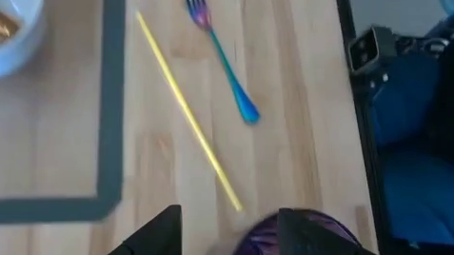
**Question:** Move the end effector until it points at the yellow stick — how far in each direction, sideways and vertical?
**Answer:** Left 52 millimetres / up 30 millimetres.

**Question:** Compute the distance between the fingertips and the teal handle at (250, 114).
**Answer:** 266 millimetres.

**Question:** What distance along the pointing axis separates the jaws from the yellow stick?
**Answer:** 270 millimetres.

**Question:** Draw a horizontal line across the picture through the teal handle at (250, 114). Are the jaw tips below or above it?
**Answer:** Below.

